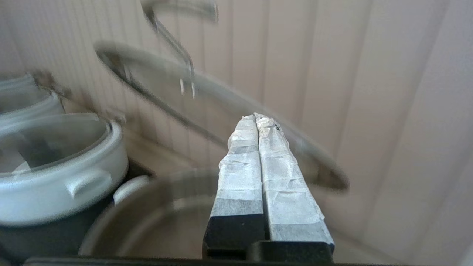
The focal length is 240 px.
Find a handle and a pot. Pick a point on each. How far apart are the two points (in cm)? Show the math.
Handle: pixel (92, 181), depth ≈ 52.4 cm
Pot: pixel (60, 189), depth ≈ 49.0 cm
Offset in the image plane ≈ 5.0 cm
Depth offset = 52.4 − 49.0 = 3.4 cm
Distance = √(offset in the image plane² + depth offset²) = √(5.0² + 3.4²) = 6.0 cm
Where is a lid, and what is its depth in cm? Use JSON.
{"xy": [45, 140], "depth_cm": 67.7}
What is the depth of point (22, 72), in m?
1.20
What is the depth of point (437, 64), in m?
0.27
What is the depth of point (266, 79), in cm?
42.3
